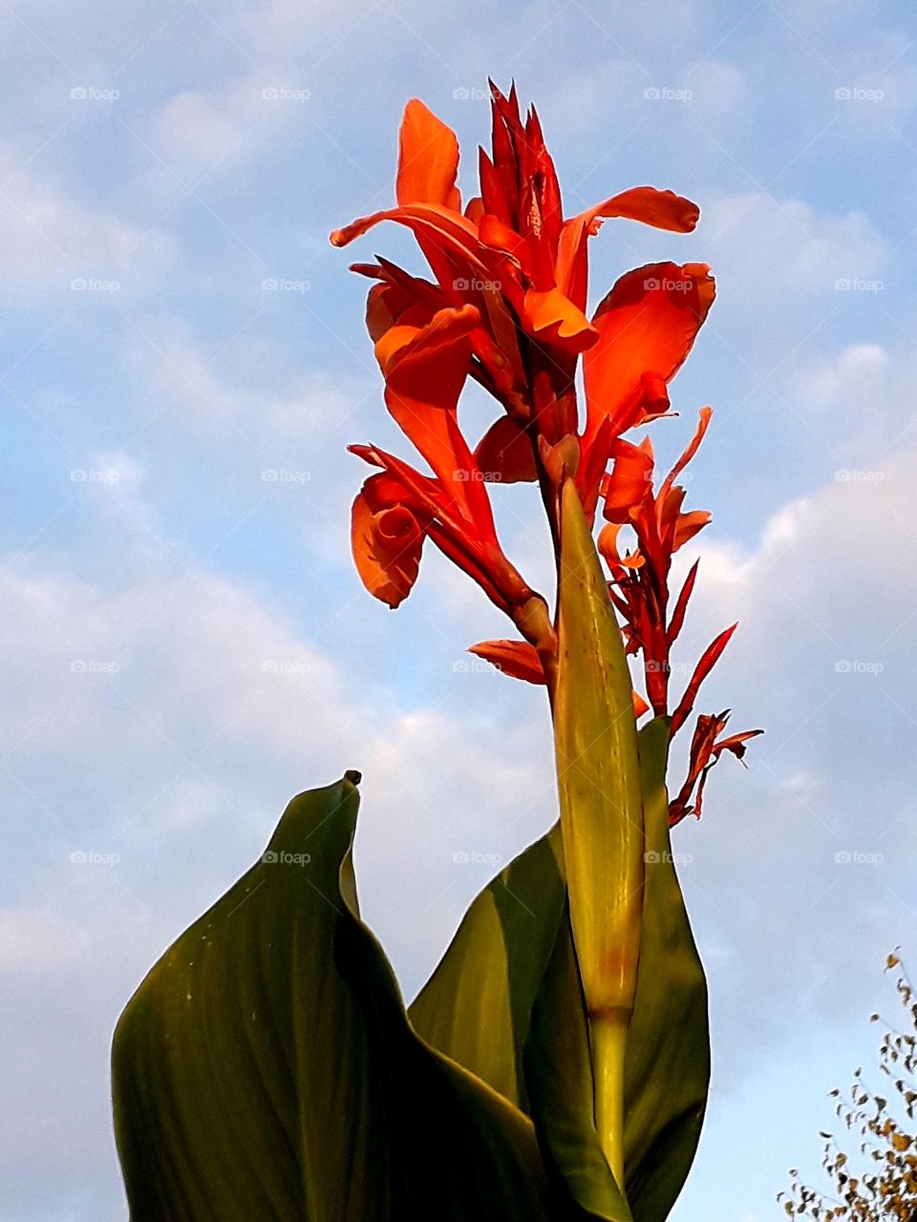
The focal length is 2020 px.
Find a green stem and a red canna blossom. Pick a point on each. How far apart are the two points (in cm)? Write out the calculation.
Green stem: at (609, 1083), depth ≈ 67.2 cm
Red canna blossom: at (540, 419), depth ≈ 73.0 cm
Difference across the image ≈ 22.7 cm
Depth difference = 73.0 - 67.2 = 5.8 cm
Straight-line distance = √(difference across the image² + depth difference²) = √(22.7² + 5.8²) = 23.4 cm
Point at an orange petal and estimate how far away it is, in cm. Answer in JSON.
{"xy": [643, 340], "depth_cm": 75.6}
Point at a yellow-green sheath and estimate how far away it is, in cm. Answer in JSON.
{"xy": [599, 808], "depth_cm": 67.8}
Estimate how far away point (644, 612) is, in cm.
77.0
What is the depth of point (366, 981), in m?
0.725
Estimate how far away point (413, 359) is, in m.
0.726
